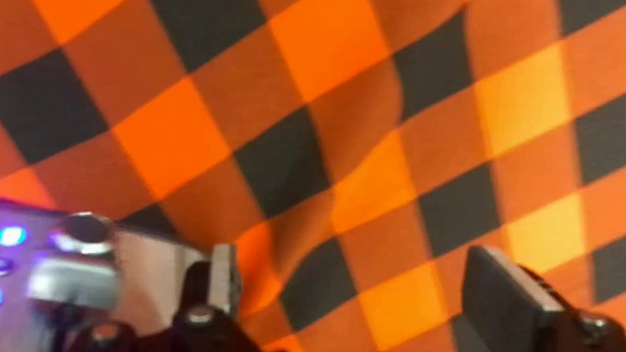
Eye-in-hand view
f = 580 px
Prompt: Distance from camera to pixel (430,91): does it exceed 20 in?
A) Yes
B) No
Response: B) No

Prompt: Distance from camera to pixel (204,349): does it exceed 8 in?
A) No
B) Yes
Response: A) No

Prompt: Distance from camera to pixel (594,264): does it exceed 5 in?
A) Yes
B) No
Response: A) Yes

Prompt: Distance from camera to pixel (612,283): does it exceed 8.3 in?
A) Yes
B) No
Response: A) Yes

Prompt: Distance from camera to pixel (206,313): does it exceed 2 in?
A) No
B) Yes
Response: B) Yes

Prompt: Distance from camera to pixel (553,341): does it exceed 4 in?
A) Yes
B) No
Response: A) Yes

